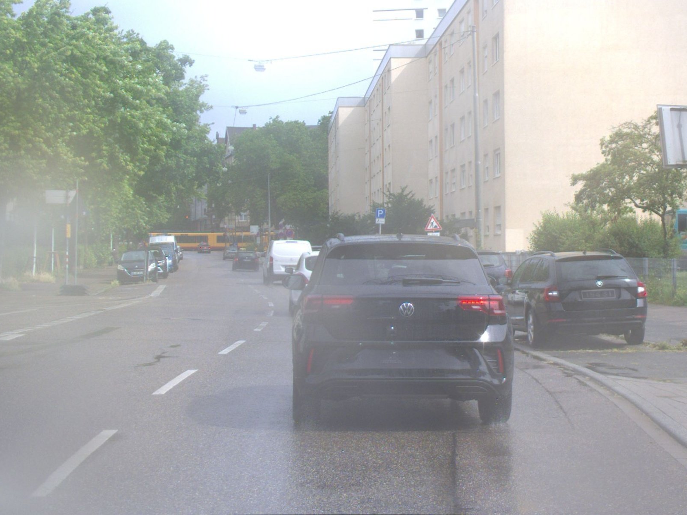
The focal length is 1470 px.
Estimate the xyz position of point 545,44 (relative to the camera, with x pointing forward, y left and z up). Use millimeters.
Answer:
(68571, -9410, 9876)

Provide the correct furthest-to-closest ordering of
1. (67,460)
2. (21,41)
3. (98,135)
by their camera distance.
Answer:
(98,135) → (21,41) → (67,460)

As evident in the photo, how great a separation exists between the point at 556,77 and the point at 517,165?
4475 millimetres

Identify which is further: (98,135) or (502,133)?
(502,133)

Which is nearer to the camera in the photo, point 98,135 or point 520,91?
point 98,135

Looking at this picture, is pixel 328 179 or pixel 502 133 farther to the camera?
pixel 502 133

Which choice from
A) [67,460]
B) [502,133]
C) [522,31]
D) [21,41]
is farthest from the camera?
[502,133]

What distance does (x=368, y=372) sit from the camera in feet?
36.1

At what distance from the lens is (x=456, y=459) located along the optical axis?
10.9 meters

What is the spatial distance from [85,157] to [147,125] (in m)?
3.08

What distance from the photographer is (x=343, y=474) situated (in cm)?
910

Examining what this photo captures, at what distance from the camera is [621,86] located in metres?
68.7

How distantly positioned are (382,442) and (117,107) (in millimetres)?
41908

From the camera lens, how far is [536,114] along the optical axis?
68568mm

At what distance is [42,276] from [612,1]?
29200mm

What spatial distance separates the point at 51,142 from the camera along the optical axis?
4815 centimetres

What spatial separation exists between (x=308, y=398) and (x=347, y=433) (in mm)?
410

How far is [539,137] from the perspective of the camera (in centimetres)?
6865

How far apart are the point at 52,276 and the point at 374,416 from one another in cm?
5098

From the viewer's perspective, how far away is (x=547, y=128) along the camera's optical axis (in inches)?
2703

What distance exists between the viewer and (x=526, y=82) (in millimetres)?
68614

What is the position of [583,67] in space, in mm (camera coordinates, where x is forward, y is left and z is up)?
(68656, -11208, 8831)

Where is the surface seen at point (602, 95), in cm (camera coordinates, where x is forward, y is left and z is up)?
(6869, -1211, 752)
